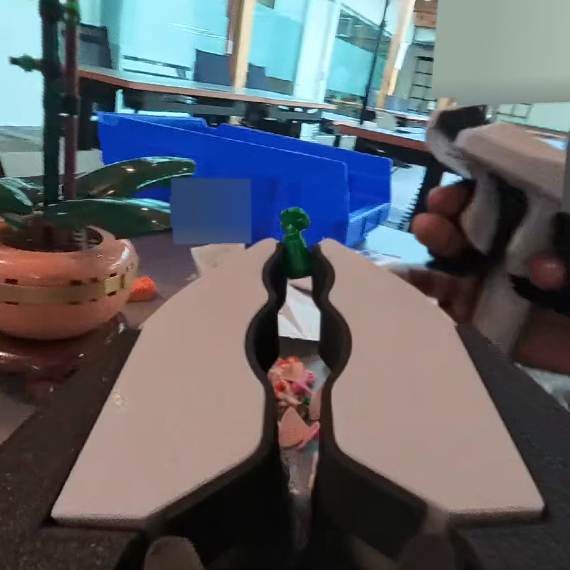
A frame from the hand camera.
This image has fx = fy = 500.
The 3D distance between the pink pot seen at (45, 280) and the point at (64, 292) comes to 0.9 centimeters.
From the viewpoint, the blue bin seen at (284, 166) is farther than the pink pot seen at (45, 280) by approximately 24.6 centimeters.
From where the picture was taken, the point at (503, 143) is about 16.0 centimeters away.
